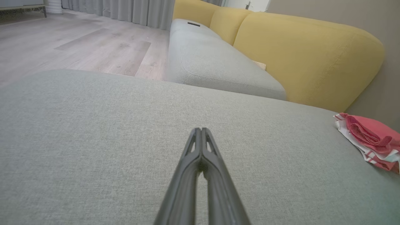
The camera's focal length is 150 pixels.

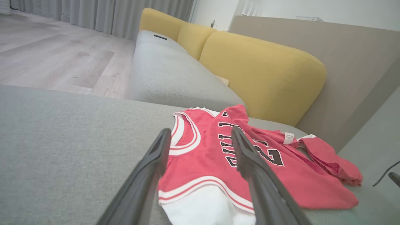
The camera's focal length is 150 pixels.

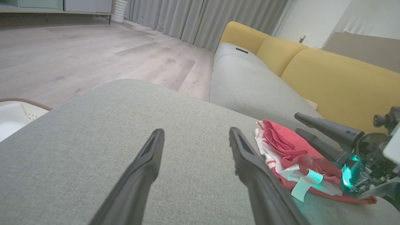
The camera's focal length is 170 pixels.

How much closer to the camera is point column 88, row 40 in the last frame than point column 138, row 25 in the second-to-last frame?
142.0 cm
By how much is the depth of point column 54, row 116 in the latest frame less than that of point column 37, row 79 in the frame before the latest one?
67.6 cm
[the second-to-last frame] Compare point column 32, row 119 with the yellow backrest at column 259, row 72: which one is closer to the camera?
Point column 32, row 119
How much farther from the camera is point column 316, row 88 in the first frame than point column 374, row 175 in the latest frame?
45.7 cm
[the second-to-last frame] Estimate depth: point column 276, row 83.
74.2 cm
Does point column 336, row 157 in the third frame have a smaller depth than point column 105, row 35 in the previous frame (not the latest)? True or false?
True
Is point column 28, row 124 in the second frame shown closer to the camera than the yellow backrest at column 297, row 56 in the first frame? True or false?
True
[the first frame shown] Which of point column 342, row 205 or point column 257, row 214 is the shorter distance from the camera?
Point column 257, row 214
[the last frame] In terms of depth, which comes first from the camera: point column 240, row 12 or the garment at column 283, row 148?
The garment at column 283, row 148
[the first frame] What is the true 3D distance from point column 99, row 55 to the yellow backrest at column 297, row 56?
154.3 cm
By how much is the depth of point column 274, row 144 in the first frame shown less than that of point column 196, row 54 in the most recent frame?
252.6 cm
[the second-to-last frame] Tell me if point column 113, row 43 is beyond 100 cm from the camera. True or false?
True
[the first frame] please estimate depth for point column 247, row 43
129.8 cm
